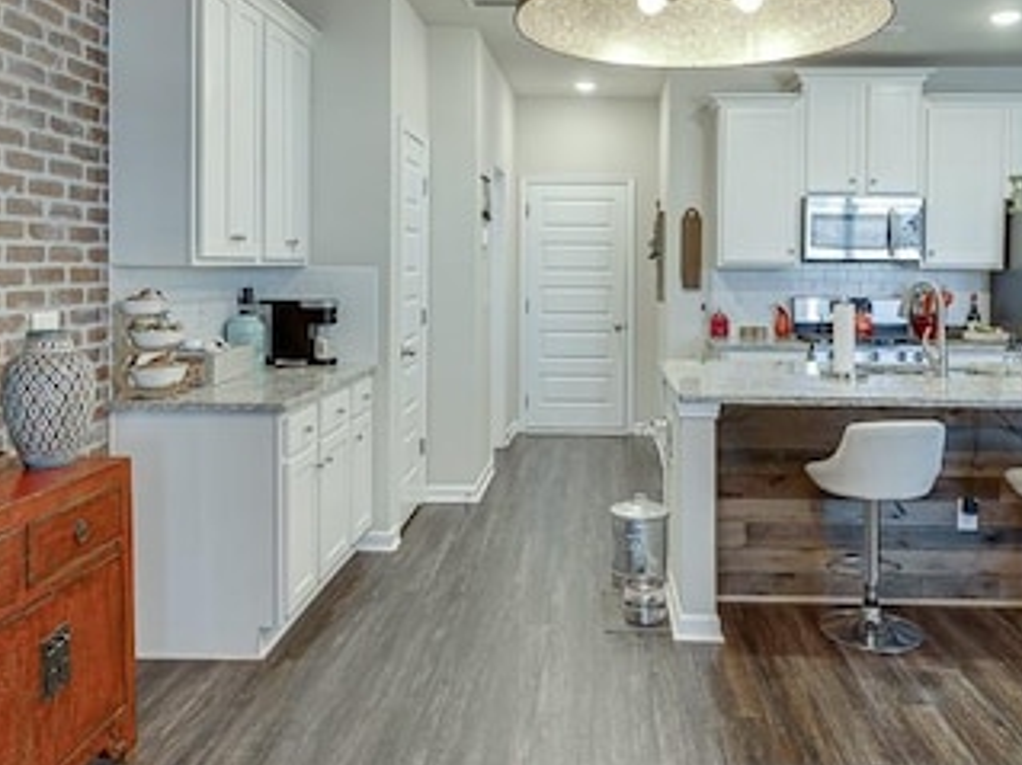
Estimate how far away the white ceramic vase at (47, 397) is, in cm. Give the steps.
Edge pixels: (47, 328), (47, 470)
Actual size ≈ 37.0 cm
Size in the image = 470 − 328 = 142 px
Focal length ≈ 950 px
Depth = focal length × actual size / size in the image = 950 × 37.0 / 142 = 247.5 cm
